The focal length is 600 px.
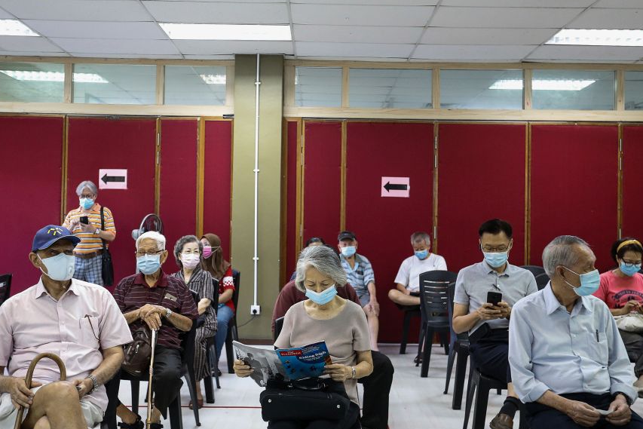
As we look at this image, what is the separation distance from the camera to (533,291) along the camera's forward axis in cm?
396

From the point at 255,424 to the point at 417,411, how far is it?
1.26 meters

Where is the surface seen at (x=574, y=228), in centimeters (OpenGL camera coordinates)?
(311, -17, -747)

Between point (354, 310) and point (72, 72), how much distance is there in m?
5.87

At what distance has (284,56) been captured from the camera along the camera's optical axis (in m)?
7.26

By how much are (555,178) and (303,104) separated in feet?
10.7

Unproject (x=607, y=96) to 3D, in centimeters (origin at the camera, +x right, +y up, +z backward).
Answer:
(354, 146, -751)

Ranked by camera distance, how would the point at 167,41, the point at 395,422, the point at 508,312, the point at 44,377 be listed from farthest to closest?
the point at 167,41 → the point at 395,422 → the point at 508,312 → the point at 44,377

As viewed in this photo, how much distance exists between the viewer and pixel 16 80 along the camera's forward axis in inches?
292

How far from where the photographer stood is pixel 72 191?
7.39m

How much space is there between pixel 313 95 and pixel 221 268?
2705mm

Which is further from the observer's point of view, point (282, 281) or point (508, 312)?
point (282, 281)

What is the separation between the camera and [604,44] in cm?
654

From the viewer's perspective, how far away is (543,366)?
276cm

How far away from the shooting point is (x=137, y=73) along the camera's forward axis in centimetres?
745

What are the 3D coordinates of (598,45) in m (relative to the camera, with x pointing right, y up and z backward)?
(3.01, 1.84, -6.57)

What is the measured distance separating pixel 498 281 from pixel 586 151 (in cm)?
436

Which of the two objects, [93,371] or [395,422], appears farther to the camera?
[395,422]

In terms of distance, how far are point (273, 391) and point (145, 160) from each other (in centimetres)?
532

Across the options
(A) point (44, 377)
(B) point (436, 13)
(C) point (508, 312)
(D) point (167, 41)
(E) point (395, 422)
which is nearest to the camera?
(A) point (44, 377)

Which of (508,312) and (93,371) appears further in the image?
(508,312)

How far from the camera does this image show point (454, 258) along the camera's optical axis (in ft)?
24.5

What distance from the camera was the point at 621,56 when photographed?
702 cm
